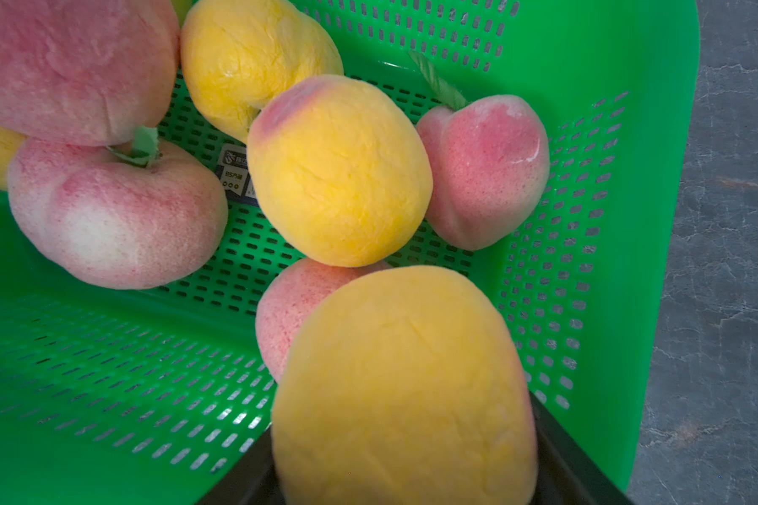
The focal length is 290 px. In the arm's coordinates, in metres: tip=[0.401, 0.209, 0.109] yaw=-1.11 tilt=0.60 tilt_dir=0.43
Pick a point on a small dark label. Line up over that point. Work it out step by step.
Small dark label: at (235, 174)
Spot straight below the gripper: (408, 350)
Offset right in the image: about -0.117 m
Offset up in the image: about 0.107 m
Image right, in the arm's axes = (cos(yaw), sin(yaw)) = (cos(-1.11), sin(-1.11)) = (0.445, -0.896)
Image up, in the arm's axes = (-sin(yaw), cos(yaw)) = (0.896, 0.445)
Move = offset right * image right + offset up * image up = -0.117 * (0.445, -0.896) + 0.107 * (0.896, 0.445) = (0.044, 0.152) m
Goal = tip + move = (0.401, 0.209) + (0.044, 0.152) = (0.445, 0.361) m
Length of the move = sqrt(0.044^2 + 0.152^2) = 0.158 m
Lined up before moving (within 0.02 m)? 0.158 >= 0.02, so no
